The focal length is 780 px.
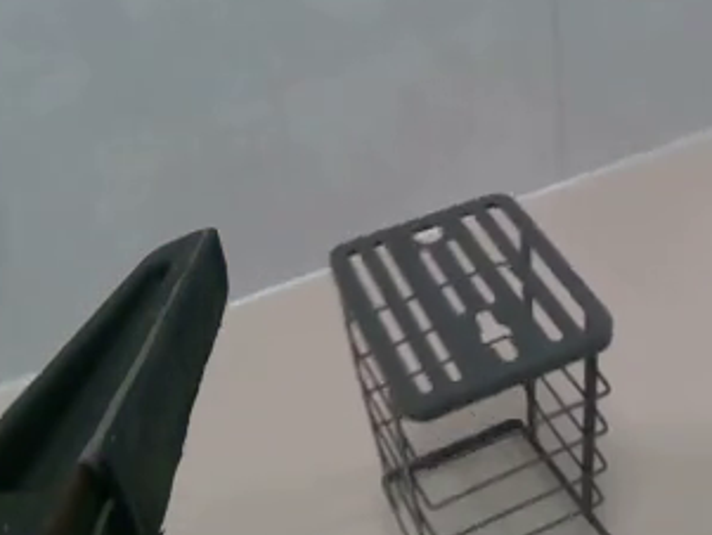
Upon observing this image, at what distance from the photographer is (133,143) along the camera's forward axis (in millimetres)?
737

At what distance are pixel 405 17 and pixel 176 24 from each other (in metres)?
0.212

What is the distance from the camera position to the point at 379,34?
2.486ft

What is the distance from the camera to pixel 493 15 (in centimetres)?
78.3

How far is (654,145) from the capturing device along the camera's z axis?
931 mm

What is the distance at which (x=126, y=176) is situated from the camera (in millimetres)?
749

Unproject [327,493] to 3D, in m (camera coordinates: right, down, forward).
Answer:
(-0.020, 0.173, 0.599)

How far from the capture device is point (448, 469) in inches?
23.16

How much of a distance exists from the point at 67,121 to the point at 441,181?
0.373 metres

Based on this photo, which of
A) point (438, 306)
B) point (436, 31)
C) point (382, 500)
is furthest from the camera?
point (436, 31)

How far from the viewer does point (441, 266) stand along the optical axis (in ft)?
1.393

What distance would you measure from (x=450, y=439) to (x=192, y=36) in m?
0.411

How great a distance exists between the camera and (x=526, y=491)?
1.817 ft

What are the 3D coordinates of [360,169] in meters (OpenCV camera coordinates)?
(0.008, -0.102, 0.822)

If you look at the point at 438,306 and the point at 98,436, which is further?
the point at 438,306

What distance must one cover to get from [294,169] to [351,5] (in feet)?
0.550

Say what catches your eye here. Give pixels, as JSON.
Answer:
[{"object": "rack", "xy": [481, 396]}]

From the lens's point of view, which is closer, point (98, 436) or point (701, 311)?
point (98, 436)
